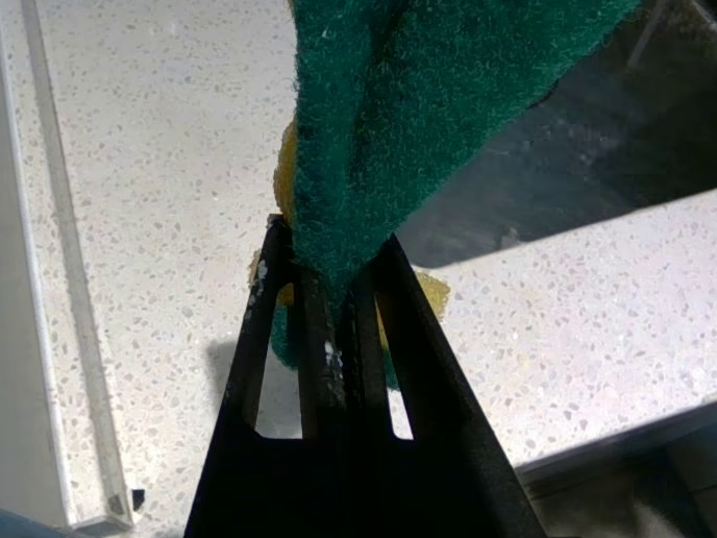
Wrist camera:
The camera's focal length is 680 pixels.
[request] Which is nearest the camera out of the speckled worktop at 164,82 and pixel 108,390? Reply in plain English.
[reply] When the speckled worktop at 164,82 and pixel 108,390 are compared by distance to the camera, the closer is pixel 108,390.
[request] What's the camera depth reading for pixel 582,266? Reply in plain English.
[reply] The camera sees pixel 582,266 at a depth of 352 millimetres.
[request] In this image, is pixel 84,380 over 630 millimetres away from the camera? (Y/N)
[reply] N.
